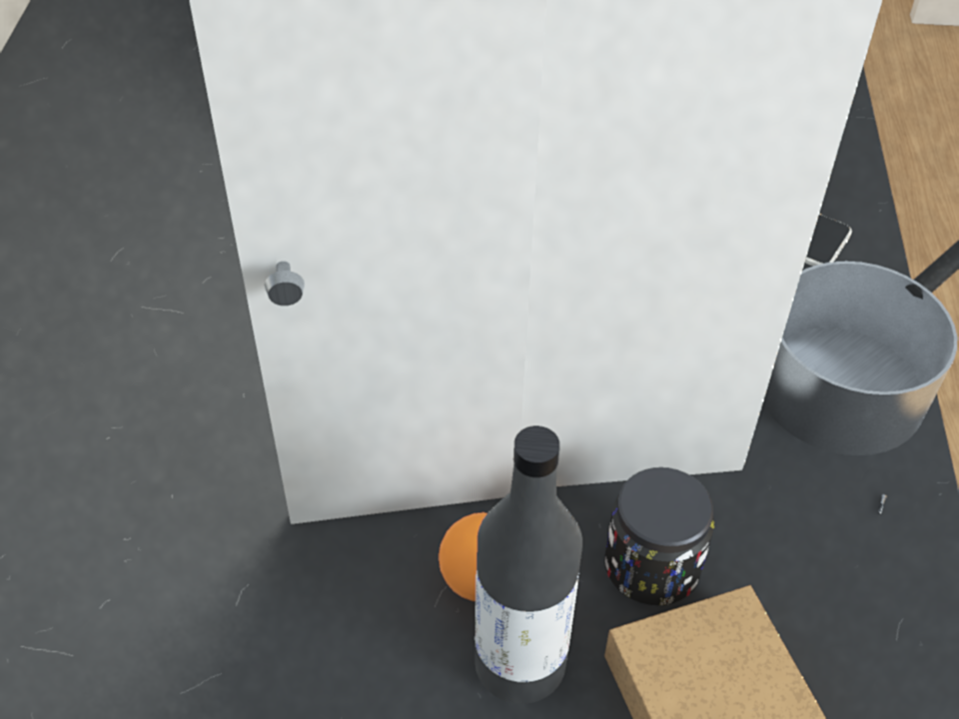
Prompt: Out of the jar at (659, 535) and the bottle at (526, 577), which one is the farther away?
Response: The jar

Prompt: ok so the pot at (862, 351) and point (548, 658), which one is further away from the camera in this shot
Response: The pot at (862, 351)

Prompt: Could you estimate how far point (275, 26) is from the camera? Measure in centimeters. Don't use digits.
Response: Seventy-one centimetres

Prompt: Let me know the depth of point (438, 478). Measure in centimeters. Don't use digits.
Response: One hundred eight centimetres

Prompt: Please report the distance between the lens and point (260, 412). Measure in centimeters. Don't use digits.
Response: One hundred eighteen centimetres

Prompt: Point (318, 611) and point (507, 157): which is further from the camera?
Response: Point (318, 611)

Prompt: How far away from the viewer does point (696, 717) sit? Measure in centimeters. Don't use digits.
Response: Ninety-three centimetres

